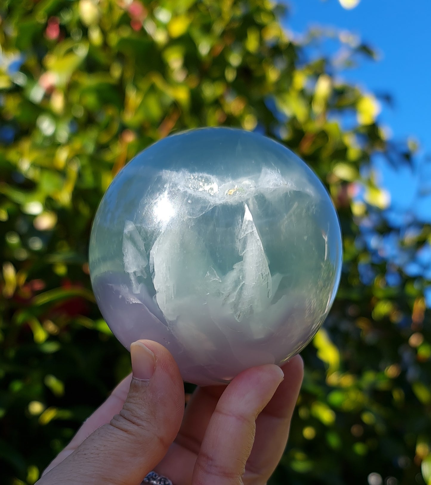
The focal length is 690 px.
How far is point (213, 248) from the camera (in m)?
0.210
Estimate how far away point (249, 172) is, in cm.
21.9
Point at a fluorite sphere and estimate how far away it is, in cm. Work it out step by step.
Position in the image: (217, 252)
Endpoints: (97, 213), (335, 291)
Size in pixels = sqrt((335 - 97)^2 + (291 - 213)^2) = 250 px
Actual size ≈ 7.9 cm
Distance from the camera = focal length * actual size / size in pixels = 690 * 7.9 / 250 = 21.8 cm
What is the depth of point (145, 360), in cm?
21.5
